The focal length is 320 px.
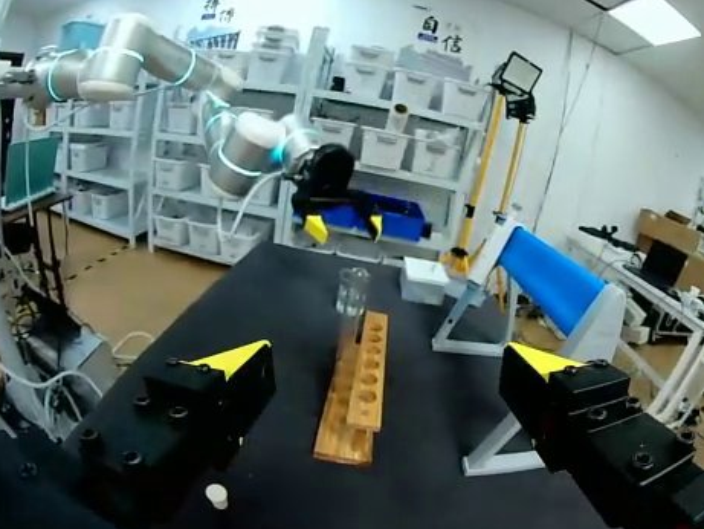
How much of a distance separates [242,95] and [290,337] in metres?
2.368

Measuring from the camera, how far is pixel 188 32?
2133mm

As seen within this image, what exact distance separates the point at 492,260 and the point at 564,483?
37.2 centimetres

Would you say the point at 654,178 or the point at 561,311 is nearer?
the point at 561,311

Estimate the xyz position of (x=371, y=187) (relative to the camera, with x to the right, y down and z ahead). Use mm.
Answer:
(154, -618, 2534)

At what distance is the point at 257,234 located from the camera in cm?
225.5

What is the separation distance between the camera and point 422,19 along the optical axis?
1.969 meters

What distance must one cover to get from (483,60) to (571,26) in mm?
1002

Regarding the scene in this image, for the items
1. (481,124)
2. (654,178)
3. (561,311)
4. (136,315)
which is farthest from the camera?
(654,178)

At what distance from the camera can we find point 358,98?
5.956 ft

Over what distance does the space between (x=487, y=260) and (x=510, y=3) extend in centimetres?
275.2

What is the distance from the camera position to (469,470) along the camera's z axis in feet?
1.052

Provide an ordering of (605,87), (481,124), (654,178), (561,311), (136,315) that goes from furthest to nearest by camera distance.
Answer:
1. (654,178)
2. (605,87)
3. (481,124)
4. (136,315)
5. (561,311)

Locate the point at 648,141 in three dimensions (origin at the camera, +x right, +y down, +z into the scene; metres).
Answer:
(2.935, -1.169, 2.011)

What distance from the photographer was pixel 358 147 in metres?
2.061

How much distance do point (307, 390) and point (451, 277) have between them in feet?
1.864

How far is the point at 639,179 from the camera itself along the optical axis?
216.5 cm

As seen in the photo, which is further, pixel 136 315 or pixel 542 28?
pixel 542 28

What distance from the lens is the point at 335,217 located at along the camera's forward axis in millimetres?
2056

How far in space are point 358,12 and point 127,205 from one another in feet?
9.008

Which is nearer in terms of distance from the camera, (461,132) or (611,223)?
(461,132)

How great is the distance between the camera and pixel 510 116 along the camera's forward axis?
1.932 metres

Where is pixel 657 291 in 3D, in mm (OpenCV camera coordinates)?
(1686, 208, 1193)
